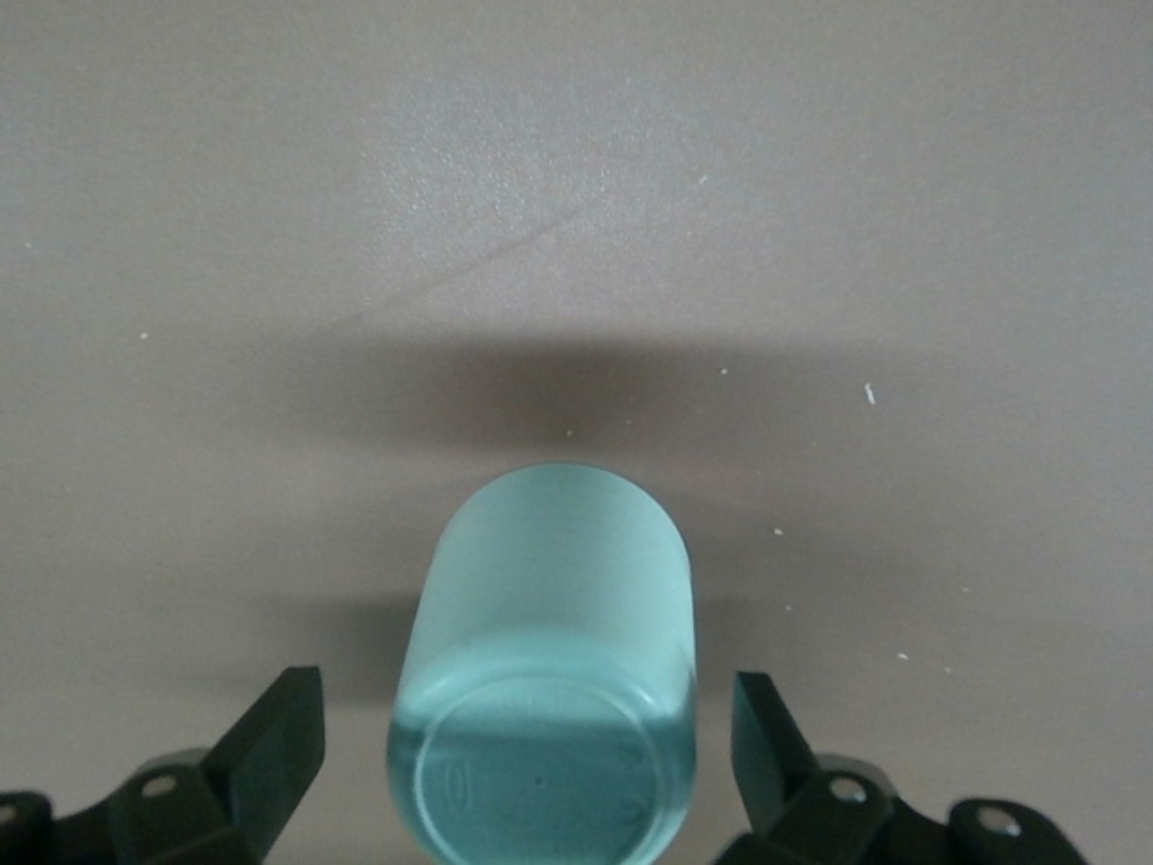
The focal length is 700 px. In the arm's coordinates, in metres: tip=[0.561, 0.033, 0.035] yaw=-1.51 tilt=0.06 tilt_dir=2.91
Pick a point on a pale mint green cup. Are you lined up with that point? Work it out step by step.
Pale mint green cup: pixel (543, 737)
Spot straight below the gripper: (535, 689)
Gap right in the image ≈ 0.005 m
Gap up in the image ≈ 0.016 m, ignoring height (the point only appears below the landing spot because of the viewpoint)
Image right, in the arm's axes = (cos(yaw), sin(yaw)) = (cos(-1.51), sin(-1.51)) = (0.061, -0.998)
Image up, in the arm's axes = (-sin(yaw), cos(yaw)) = (0.998, 0.061)
Move = gap right × image right + gap up × image up = 0.005 × (0.061, -0.998) + 0.016 × (0.998, 0.061) = (0.016, -0.004) m
Target = tip + move = (0.561, 0.033) + (0.016, -0.004) = (0.577, 0.029) m
Distance to move = √(0.016² + (-0.004)²) = 0.016 m
Lined up (within 0.02 m)? 0.016 < 0.02, so yes
